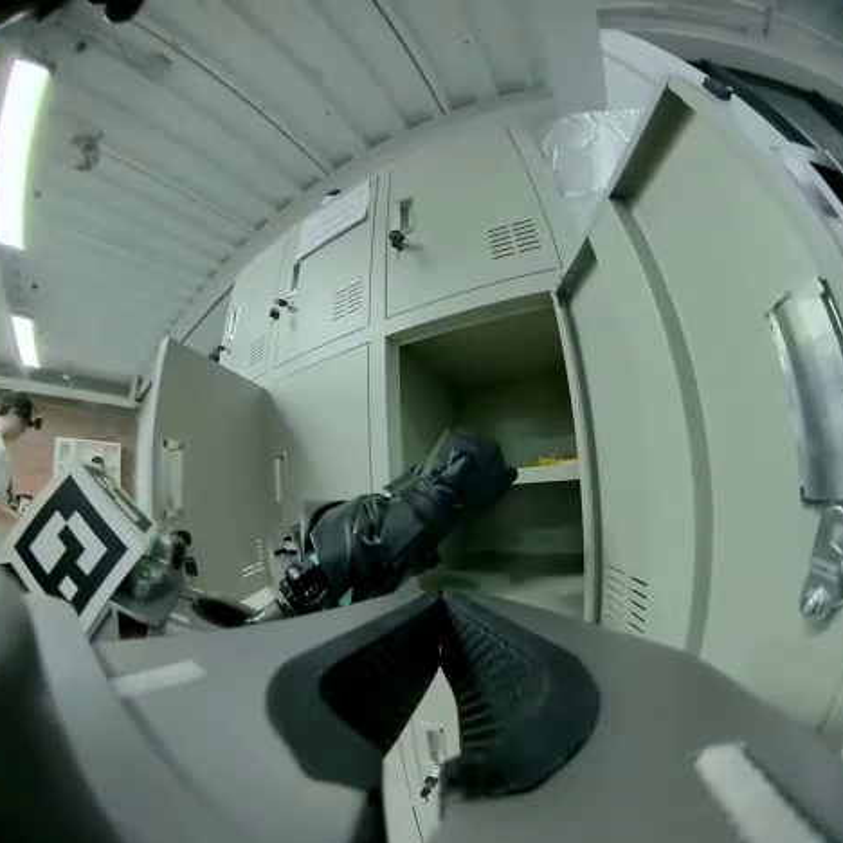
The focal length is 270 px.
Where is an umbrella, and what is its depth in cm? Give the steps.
Position in the image: (393, 517)
Edges: (359, 495), (408, 580)
Apparent span = sqrt((408 - 359)**2 + (580 - 495)**2) = 98 px
Actual span ~ 7.2 cm
Depth = focal length * actual span / apparent span = 270 * 7.2 / 98 = 19.8 cm
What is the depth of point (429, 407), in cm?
55.9
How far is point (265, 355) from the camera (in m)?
0.520
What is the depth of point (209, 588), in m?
0.325
